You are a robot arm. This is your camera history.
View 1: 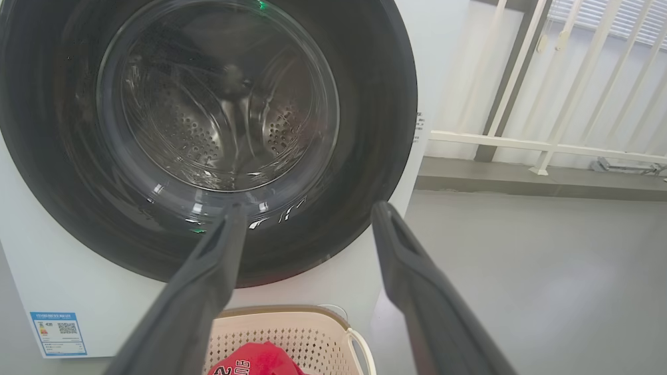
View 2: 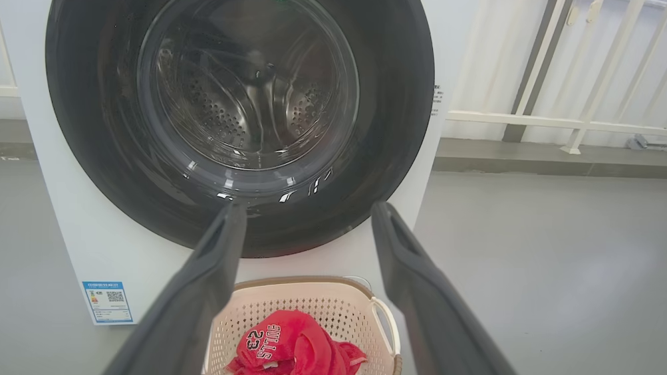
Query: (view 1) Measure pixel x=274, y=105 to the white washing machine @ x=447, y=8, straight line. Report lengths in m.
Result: They're about 0.259 metres apart.
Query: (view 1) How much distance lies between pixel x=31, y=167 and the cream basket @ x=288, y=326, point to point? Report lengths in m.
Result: I'd say 0.448 metres.
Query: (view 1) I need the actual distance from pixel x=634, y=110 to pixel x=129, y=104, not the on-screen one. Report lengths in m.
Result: Approximately 2.382 metres.
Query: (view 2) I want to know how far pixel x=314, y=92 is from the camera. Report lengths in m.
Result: Roughly 0.479 metres from the viewpoint.
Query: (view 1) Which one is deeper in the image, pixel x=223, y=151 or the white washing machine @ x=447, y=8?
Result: Pixel x=223, y=151.
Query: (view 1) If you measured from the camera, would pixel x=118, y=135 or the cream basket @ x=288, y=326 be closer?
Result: It looks like pixel x=118, y=135 is nearer.
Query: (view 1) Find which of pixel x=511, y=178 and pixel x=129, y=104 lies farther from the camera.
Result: Pixel x=511, y=178 is deeper.
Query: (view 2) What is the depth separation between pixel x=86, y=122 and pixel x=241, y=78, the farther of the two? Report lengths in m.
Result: It's 0.092 metres farther away.
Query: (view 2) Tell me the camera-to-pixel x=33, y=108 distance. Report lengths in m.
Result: Approximately 0.380 metres.
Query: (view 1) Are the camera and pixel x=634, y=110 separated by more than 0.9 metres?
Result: yes
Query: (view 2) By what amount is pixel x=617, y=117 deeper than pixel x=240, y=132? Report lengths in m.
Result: That's about 1.224 metres.
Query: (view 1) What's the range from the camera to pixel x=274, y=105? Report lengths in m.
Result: Roughly 0.450 metres from the viewpoint.
